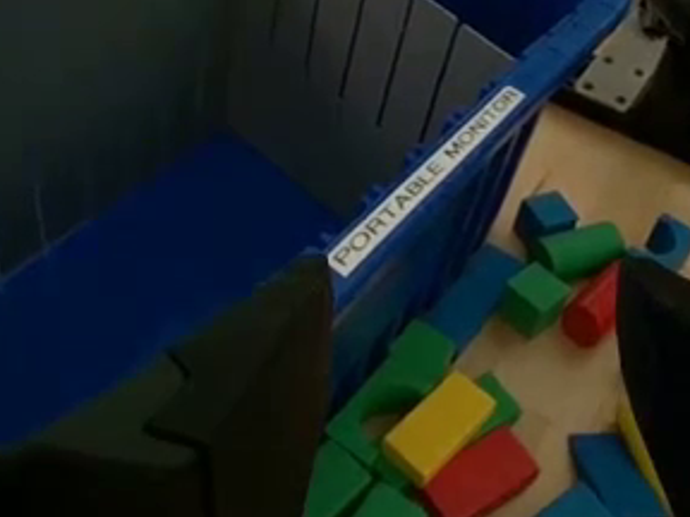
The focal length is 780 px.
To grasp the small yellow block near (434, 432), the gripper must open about 1in.
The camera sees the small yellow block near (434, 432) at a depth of 15in.
